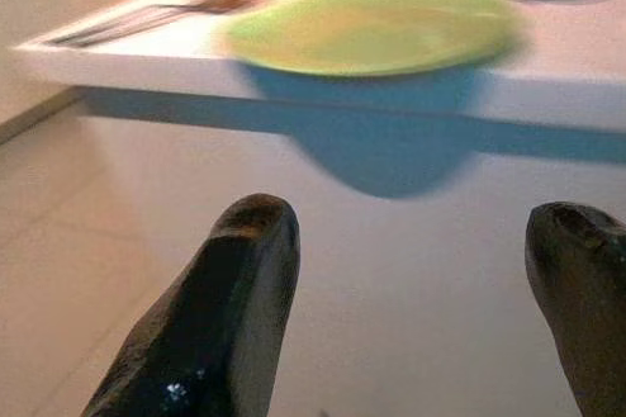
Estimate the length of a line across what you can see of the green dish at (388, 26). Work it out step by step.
Actual span ≈ 20.2 cm
Edges: (232, 52), (510, 6)
Apparent span = √((510 − 232)² + (52 − 6)²) = 282 px
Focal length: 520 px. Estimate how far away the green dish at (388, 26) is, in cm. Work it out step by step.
Distance from the camera = focal length × actual span ÷ apparent span = 520 × 20.2 ÷ 282 = 37.2 cm
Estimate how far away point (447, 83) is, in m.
0.333
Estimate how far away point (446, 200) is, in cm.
40.3
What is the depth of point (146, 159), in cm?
51.6
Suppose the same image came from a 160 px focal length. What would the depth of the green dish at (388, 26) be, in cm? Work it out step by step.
Distance from the camera = focal length × actual span ÷ apparent span = 160 × 20.2 ÷ 282 = 11.5 cm
